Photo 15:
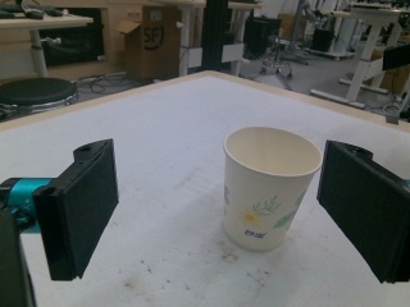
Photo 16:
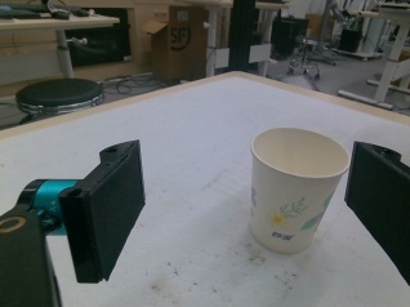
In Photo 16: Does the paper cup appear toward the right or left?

Right

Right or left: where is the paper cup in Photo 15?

Right

